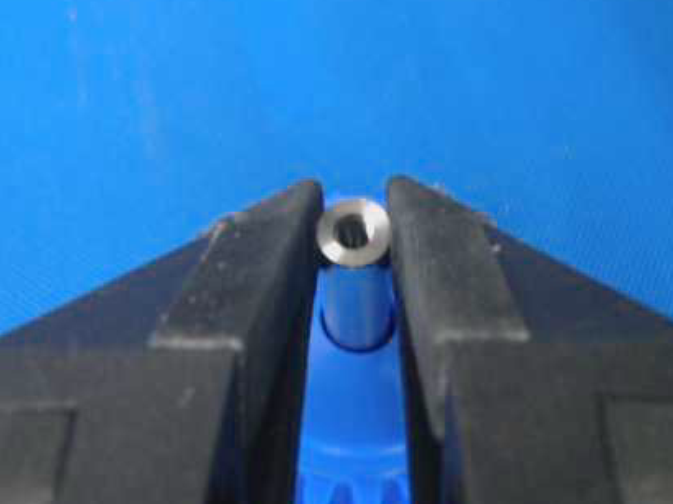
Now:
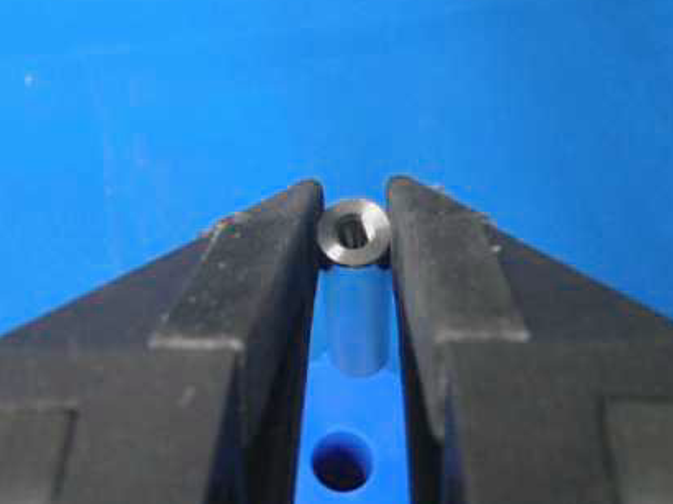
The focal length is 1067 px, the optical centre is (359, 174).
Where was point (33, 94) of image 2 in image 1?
out of view
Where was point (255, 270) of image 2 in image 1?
on the gripper
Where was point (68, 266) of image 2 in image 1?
[23, 99]
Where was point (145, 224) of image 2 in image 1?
[114, 49]
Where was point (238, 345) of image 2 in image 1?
on the gripper
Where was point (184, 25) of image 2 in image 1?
out of view
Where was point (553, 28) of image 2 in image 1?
out of view
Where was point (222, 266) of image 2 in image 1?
on the gripper
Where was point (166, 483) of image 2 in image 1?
on the gripper
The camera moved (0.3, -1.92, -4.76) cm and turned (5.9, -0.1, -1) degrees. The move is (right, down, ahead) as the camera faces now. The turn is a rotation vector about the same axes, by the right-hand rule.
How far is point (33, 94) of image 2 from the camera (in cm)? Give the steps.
Same point in image 1: out of view, so can't triangulate
Depth by eye: about 34.1 cm
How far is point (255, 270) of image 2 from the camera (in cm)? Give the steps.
Same point in image 1: it moves with the camera, so can't triangulate
Depth by eye: about 11.7 cm
